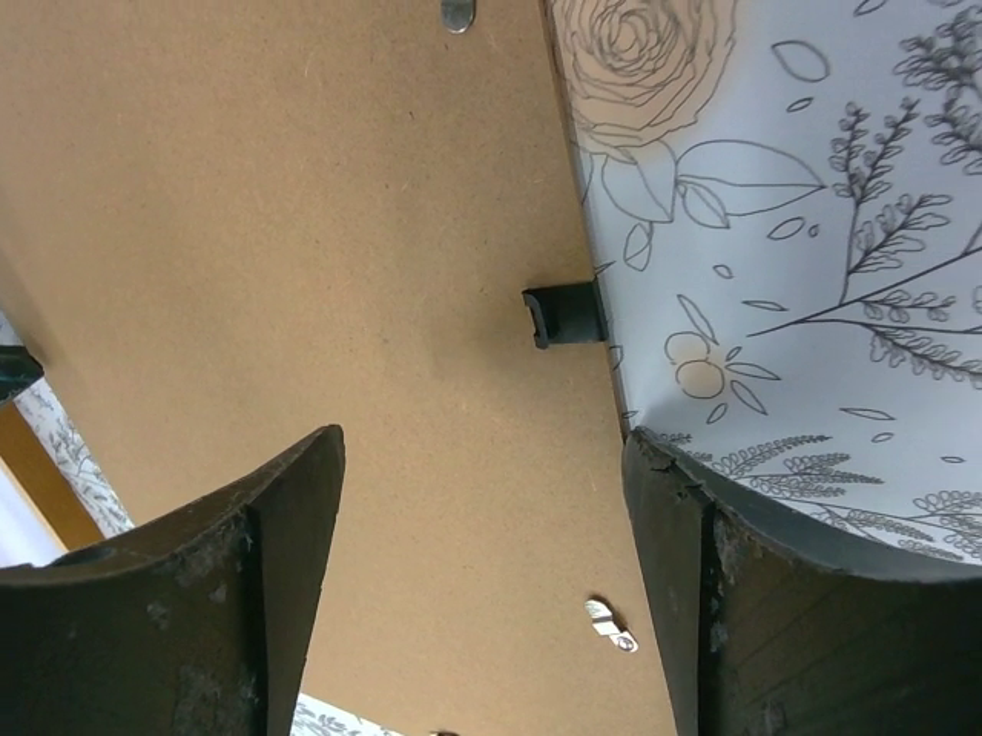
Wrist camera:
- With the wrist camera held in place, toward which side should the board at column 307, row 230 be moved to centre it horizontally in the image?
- right
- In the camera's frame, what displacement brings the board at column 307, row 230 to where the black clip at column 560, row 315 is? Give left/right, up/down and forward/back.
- 7 centimetres right, then 3 centimetres down, then 3 centimetres back
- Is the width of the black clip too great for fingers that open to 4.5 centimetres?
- nope
